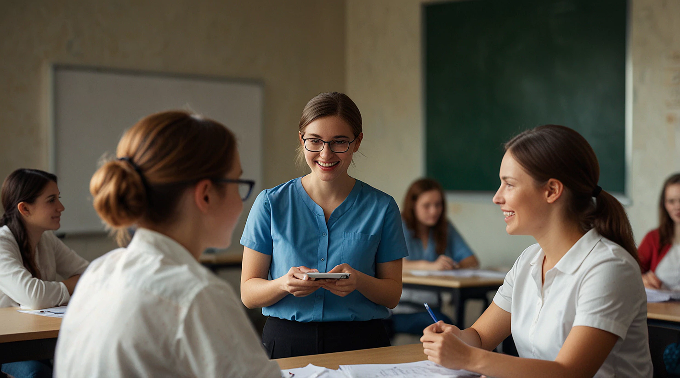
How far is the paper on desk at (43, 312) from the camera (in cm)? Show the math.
Edge pixels: (17, 311), (65, 311)
Real size ≈ 20.1 cm
Size in the image = 65 − 17 = 48 px
Focal length ≈ 620 px
Distance from the camera = focal length × real size ÷ size in the image = 620 × 20.1 ÷ 48 = 259.6 cm
